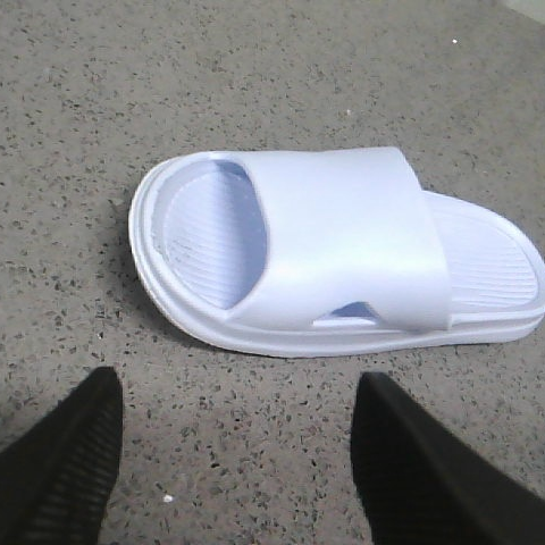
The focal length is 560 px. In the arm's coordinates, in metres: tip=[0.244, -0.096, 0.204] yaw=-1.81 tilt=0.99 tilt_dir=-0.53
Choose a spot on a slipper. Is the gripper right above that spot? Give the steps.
Slipper: pixel (269, 252)
Spot straight below the gripper: (117, 486)
Offset right in the image ~ 0.034 m
Offset up in the image ~ 0.077 m
Image right, in the arm's axes = (cos(yaw), sin(yaw)) = (cos(-1.81), sin(-1.81)) = (-0.237, -0.972)
Image up, in the arm's axes = (-sin(yaw), cos(yaw)) = (0.972, -0.237)
Move = offset right * image right + offset up * image up = 0.034 * (-0.237, -0.972) + 0.077 * (0.972, -0.237) = (0.067, -0.051) m
Goal = tip + move = (0.244, -0.096) + (0.067, -0.051) = (0.311, -0.147) m
Distance to move = sqrt(0.067**2 + (-0.051)**2) = 0.084 m
Lined up (within 0.02 m)? 0.084 >= 0.02, so no
